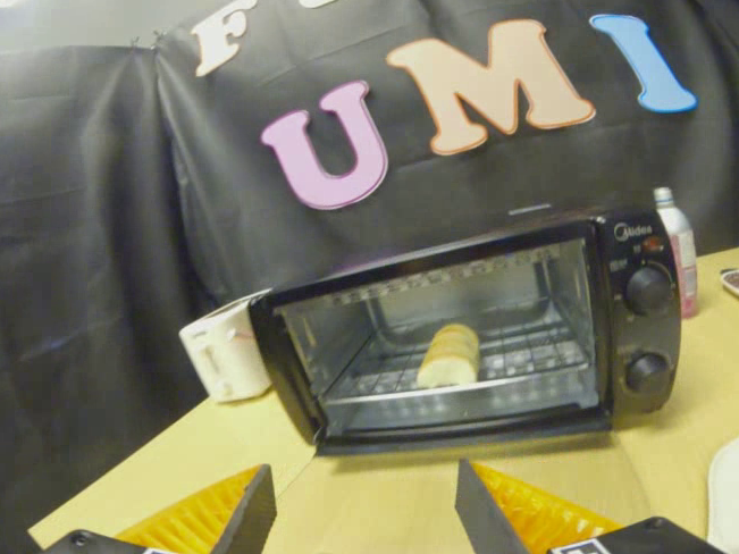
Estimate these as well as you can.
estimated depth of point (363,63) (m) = 0.69
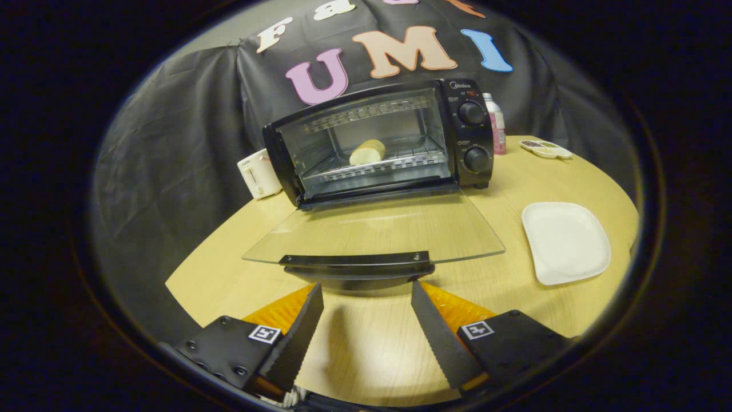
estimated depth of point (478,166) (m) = 0.23
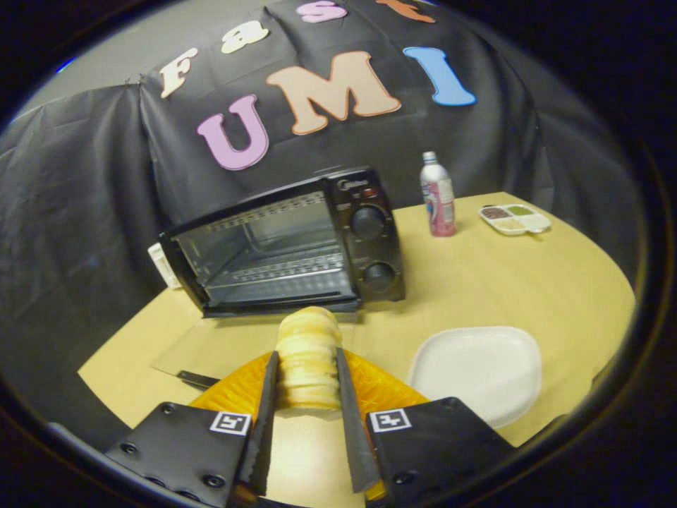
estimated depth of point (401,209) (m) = 0.71
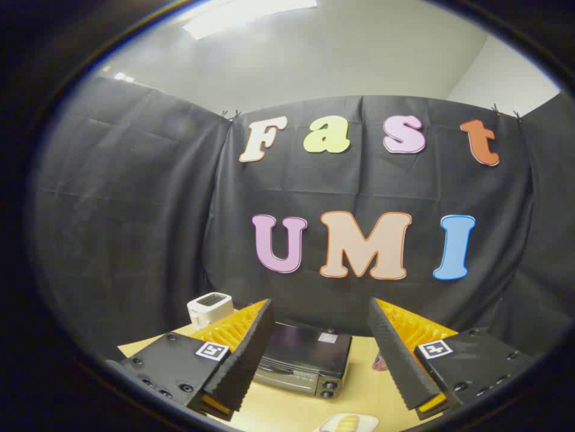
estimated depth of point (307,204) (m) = 0.82
